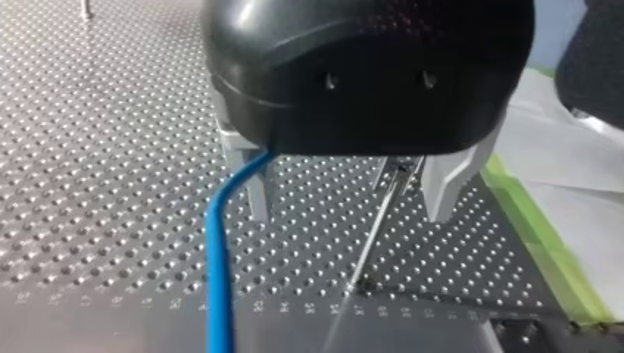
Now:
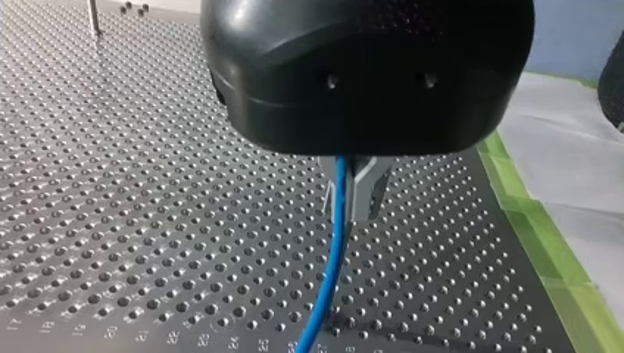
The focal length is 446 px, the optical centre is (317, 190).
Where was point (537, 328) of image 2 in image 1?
[528, 285]
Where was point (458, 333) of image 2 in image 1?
[466, 291]
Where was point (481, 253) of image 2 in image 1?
[476, 225]
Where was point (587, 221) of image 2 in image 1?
[557, 195]
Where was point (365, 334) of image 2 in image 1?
[392, 296]
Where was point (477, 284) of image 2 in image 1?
[476, 251]
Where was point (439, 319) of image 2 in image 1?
[449, 281]
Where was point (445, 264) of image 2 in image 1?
[447, 234]
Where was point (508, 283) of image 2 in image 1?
[501, 249]
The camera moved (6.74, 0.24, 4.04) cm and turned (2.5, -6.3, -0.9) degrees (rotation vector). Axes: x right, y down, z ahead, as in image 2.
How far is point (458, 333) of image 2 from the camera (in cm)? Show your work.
In image 1: (466, 291)
Lens distortion: small
With the camera's turn undone = (466, 291) rotated by (-2.5, 6.3, 0.9) degrees = (523, 320)
Disparity in x = 523 - 458 = 65 px
Pixels from centre = 523 - 317 = 206 px
Depth = (focal length · move right - pixels from centre · move ahead) / disparity = (446 · 6.74 - 206 · 4.04) / 65 = (3006.04 - 832.24) / 65 = 2173.8 / 65 = 33.4 cm
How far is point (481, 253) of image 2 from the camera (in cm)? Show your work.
In image 1: (476, 225)
Lens distortion: small
With the camera's turn undone = (476, 225) rotated by (-2.5, 6.3, 0.9) degrees = (534, 250)
Disparity in x = 534 - 481 = 53 px
Pixels from centre = 534 - 317 = 217 px
Depth = (focal length · move right - pixels from centre · move ahead) / disparity = (446 · 6.74 - 217 · 4.04) / 53 = (3006.04 - 876.68) / 53 = 2129.36 / 53 = 40.2 cm
